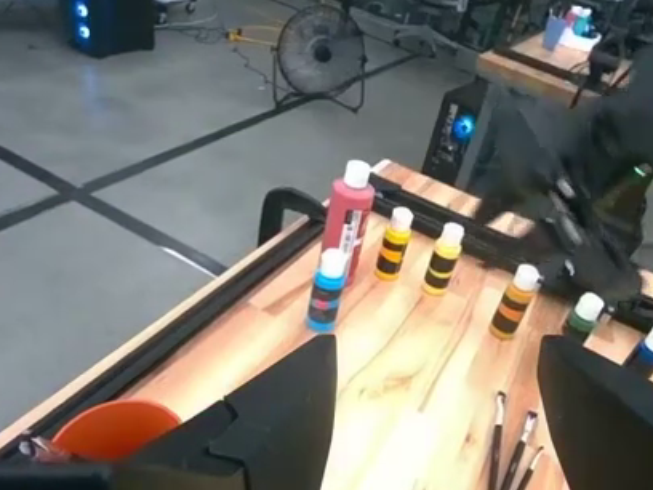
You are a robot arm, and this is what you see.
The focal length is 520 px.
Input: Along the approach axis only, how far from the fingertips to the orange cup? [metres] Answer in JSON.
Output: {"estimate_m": 0.192}
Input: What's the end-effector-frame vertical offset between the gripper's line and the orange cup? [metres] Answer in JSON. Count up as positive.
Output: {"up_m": -0.168}
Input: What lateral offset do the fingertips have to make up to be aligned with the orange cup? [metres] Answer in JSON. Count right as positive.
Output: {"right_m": -0.202}
